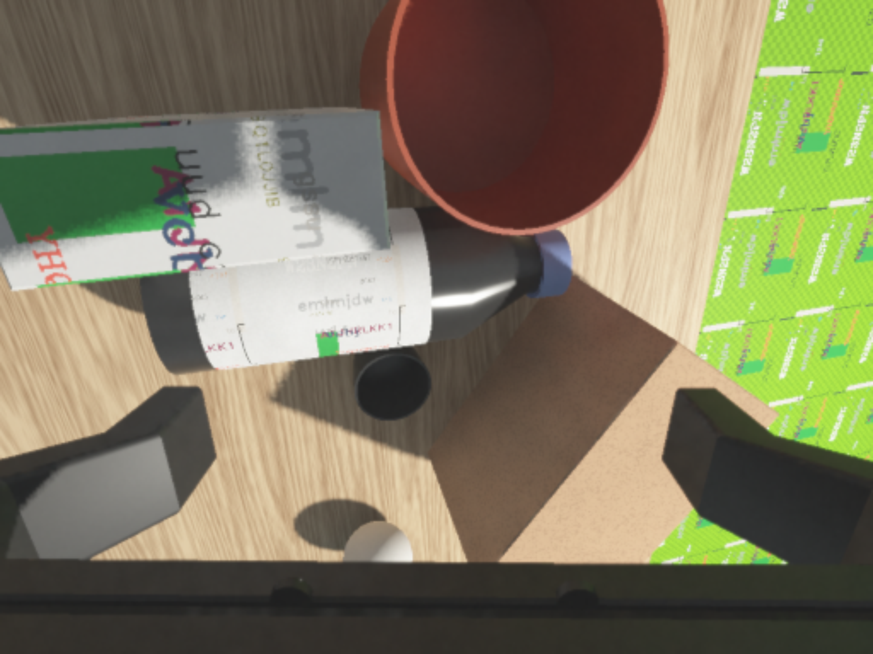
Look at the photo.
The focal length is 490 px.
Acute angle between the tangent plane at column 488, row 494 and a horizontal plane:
90°
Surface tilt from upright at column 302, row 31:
90°
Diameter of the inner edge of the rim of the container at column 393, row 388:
3.4 cm
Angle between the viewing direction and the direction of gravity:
28°
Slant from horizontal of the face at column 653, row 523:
0°
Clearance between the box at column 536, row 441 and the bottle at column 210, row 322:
1.4 cm
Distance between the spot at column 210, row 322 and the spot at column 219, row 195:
7.7 cm
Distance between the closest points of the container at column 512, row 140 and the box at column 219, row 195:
0.8 cm
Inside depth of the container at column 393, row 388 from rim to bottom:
2.3 cm
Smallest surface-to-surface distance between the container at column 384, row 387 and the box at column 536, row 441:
3.6 cm
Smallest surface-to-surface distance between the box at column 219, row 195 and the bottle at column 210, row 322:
0.6 cm
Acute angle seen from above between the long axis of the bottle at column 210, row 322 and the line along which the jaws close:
1°
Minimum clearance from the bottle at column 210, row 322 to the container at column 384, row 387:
0.7 cm
